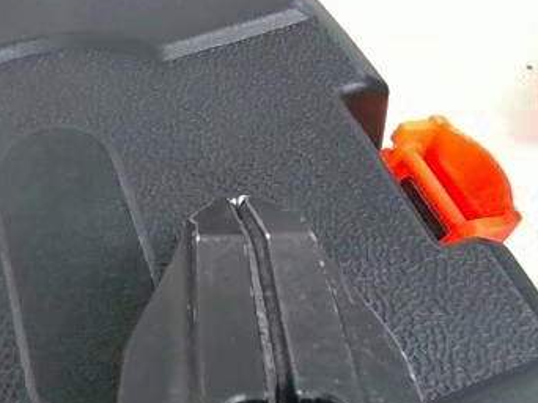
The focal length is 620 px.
- Give an estimate of the overall length of the orange latch near x=450, y=181. Give it in inches.
- 1.0 in.
- Tell me the distance from the viewpoint to the orange latch near x=450, y=181. Give it in inches.
- 4.3 in.
